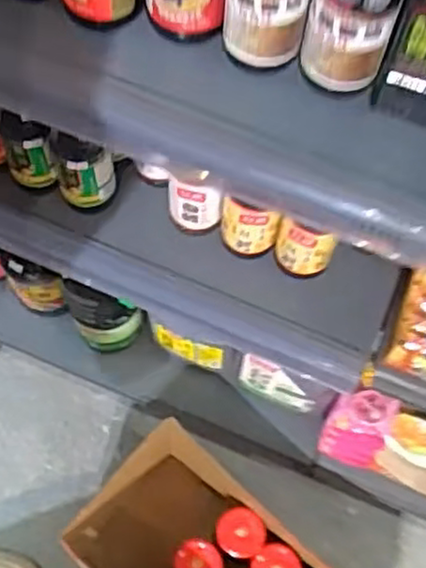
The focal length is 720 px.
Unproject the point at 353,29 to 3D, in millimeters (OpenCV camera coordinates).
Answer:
(101, -184, 513)

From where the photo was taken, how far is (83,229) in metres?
0.91

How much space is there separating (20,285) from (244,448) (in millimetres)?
459

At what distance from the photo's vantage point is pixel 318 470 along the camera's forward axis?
3.717 feet

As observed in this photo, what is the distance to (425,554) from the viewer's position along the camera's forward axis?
117.5 cm

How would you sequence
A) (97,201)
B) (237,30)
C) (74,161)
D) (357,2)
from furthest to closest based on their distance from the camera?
1. (97,201)
2. (74,161)
3. (237,30)
4. (357,2)

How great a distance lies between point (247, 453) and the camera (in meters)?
1.23

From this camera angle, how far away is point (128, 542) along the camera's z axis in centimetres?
116.5

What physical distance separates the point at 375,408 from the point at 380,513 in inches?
11.90

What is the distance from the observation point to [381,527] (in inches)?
46.75

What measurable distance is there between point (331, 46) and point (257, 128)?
0.294ft

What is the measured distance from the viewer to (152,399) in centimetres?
118.1

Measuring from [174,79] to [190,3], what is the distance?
60 mm

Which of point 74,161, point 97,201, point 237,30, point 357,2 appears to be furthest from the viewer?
point 97,201

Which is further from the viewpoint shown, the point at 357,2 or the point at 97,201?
the point at 97,201

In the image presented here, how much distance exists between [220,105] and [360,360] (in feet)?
1.32

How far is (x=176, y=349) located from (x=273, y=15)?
682mm

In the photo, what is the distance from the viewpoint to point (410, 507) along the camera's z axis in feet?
3.75

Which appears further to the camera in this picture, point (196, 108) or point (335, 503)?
point (335, 503)

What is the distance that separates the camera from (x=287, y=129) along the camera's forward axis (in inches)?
23.03

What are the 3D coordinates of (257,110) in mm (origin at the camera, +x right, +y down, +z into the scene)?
(37, -143, 587)

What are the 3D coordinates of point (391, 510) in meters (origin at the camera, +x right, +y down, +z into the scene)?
(0.297, 0.374, 1.208)

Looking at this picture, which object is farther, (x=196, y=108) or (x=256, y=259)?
(x=256, y=259)
